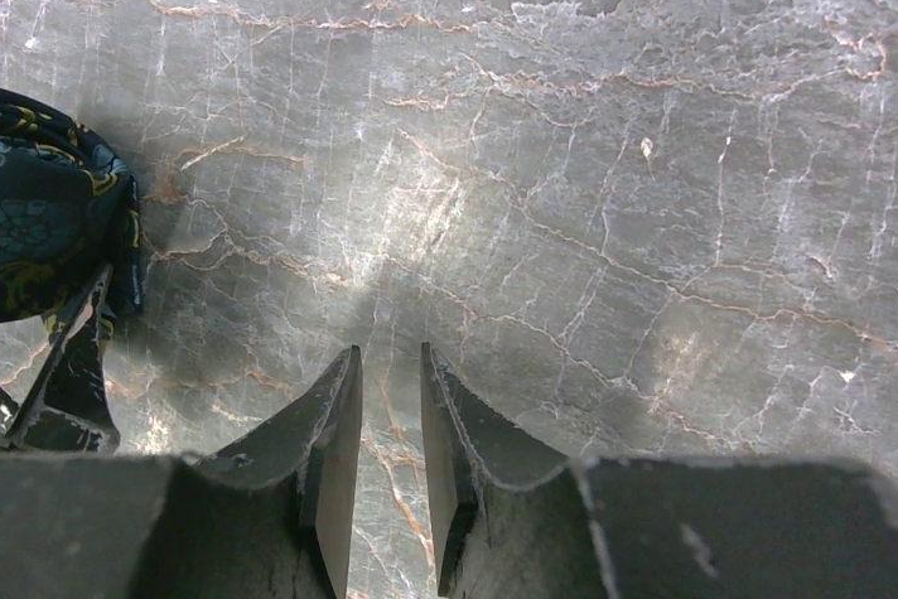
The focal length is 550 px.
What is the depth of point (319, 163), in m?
0.196
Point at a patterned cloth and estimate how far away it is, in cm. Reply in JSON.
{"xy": [3, 213], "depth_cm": 17.3}
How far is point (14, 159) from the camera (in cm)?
16.9
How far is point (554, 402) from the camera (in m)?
0.170
